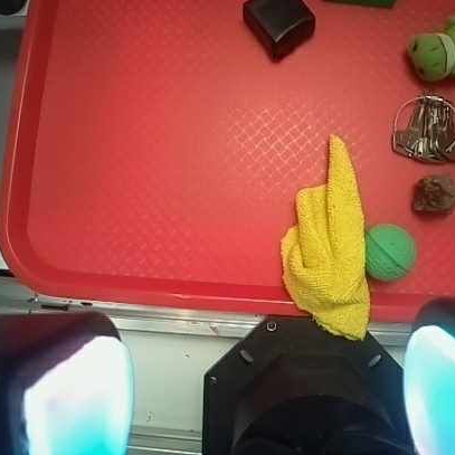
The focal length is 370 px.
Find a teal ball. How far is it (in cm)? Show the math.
Pixel: (391, 253)
Endpoints: (366, 252), (416, 252)
Span in pixels = 416 - 366 = 50 px
Real span ≈ 4.0 cm
Distance from the camera = focal length · real span / span in pixels = 370 · 4.0 / 50 = 29.6 cm
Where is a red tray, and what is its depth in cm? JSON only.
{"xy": [139, 209], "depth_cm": 31.7}
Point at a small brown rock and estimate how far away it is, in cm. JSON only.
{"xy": [436, 193], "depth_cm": 29.6}
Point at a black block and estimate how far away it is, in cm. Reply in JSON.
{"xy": [280, 19], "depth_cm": 31.0}
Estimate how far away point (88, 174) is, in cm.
32.0
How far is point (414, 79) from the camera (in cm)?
32.4
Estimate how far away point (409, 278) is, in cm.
30.7
